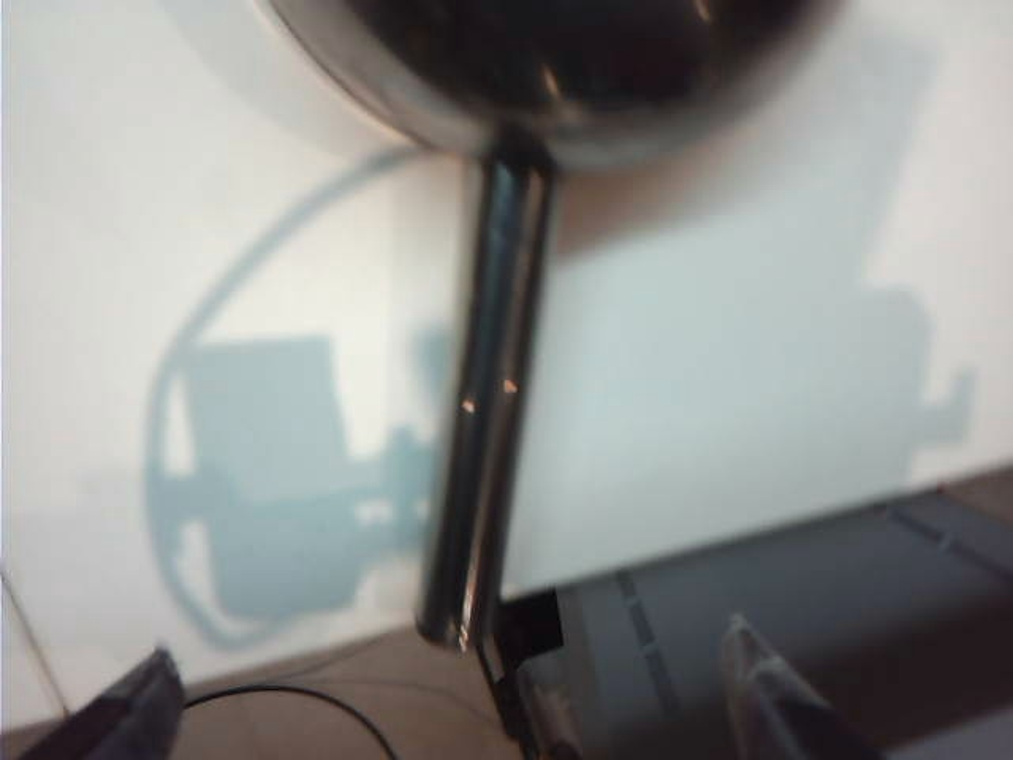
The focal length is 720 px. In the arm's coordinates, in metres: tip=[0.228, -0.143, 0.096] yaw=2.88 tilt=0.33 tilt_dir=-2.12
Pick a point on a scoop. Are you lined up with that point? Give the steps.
Scoop: pixel (535, 87)
Spot straight below the gripper: (449, 515)
Offset right in the image ≈ 0.013 m
Offset up in the image ≈ 0.080 m
Image right, in the arm's axes = (cos(yaw), sin(yaw)) = (cos(2.88), sin(2.88)) = (-0.966, 0.259)
Image up, in the arm's axes = (-sin(yaw), cos(yaw)) = (-0.259, -0.966)
Move = offset right · image right + offset up · image up = 0.013 · (-0.966, 0.259) + 0.080 · (-0.259, -0.966) = (-0.033, -0.074) m
Goal = tip + move = (0.228, -0.143) + (-0.033, -0.074) = (0.195, -0.217) m
Length of the move = √((-0.033)² + (-0.074)²) = 0.081 m
Lined up (within 0.02 m)? 0.081 ≥ 0.02, so no
